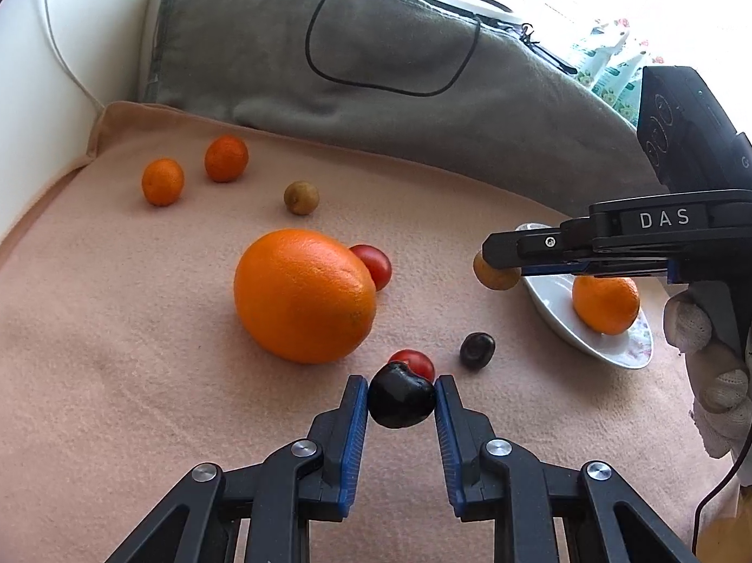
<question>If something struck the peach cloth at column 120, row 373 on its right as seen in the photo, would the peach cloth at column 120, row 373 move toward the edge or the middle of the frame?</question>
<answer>The edge.</answer>
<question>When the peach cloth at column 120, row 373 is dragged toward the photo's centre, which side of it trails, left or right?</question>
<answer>Left.</answer>
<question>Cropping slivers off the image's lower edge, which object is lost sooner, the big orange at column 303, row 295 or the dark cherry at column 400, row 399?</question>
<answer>The dark cherry.</answer>
